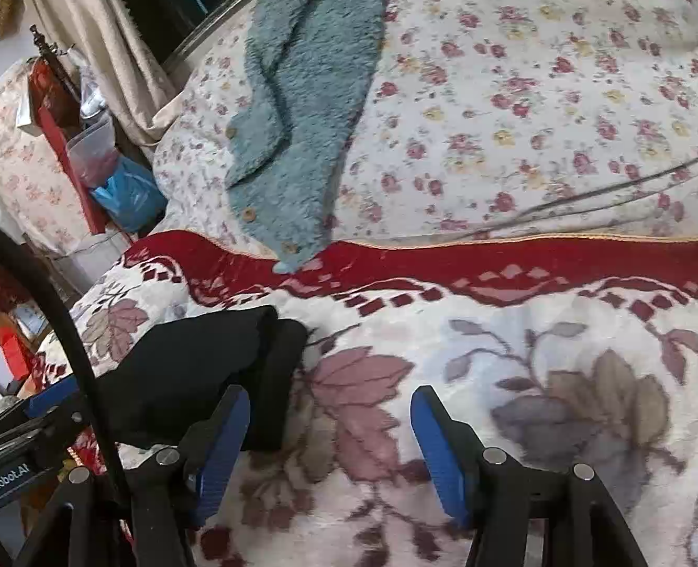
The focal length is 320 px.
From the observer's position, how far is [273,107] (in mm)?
465

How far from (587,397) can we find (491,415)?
0.069 metres

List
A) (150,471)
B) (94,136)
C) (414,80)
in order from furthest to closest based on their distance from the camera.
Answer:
(94,136)
(414,80)
(150,471)

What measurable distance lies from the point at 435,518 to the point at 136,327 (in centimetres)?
56.5

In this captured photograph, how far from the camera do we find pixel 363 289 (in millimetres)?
388

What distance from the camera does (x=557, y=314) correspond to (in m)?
0.227

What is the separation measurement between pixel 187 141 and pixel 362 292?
26.15 inches

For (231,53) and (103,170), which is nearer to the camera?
(231,53)

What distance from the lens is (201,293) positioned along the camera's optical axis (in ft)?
1.921

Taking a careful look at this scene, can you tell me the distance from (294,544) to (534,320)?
0.810ft

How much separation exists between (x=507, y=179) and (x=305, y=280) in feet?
0.965

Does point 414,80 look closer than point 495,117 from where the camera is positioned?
No

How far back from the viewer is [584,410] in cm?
15.1

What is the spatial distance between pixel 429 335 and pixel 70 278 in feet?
5.594

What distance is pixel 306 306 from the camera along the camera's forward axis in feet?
1.288

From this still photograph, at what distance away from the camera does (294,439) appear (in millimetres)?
226

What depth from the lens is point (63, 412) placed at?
95mm

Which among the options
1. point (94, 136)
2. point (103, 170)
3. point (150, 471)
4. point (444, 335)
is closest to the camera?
point (150, 471)

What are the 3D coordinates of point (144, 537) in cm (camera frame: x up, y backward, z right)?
(-5.2, -4.1, -4.2)

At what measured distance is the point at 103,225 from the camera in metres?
0.876

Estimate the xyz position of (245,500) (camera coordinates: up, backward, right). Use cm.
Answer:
(-16.2, -19.3, -7.6)

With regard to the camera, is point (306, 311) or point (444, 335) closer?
point (444, 335)

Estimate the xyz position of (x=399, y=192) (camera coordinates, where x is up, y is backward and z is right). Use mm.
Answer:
(126, -434, 71)
